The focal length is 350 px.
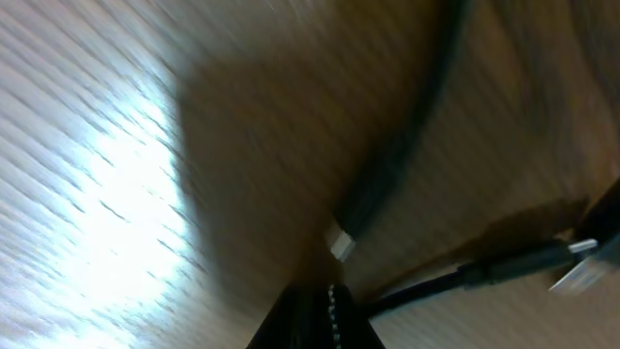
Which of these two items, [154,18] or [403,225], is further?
[403,225]

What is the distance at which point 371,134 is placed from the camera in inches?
3.03

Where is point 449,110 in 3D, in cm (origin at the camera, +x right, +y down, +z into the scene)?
(3.1, -1.4, 7.7)

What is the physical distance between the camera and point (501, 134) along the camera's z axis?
0.264 ft

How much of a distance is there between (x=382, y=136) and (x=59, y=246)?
0.080 m

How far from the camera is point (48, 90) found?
6.8 cm

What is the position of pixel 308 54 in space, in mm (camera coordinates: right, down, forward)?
(0, -24, 69)

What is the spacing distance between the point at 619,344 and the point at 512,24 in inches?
4.91

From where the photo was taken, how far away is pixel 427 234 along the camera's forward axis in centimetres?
9.1

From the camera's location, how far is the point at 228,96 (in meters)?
0.071

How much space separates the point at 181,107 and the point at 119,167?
0.020 meters

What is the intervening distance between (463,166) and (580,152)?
30mm

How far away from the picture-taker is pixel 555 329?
0.113 m

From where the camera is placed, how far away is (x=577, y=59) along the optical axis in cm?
7.4

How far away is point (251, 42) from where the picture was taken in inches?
2.65

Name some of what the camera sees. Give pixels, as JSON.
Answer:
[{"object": "black cable", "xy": [474, 276]}]

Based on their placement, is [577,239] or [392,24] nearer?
[392,24]
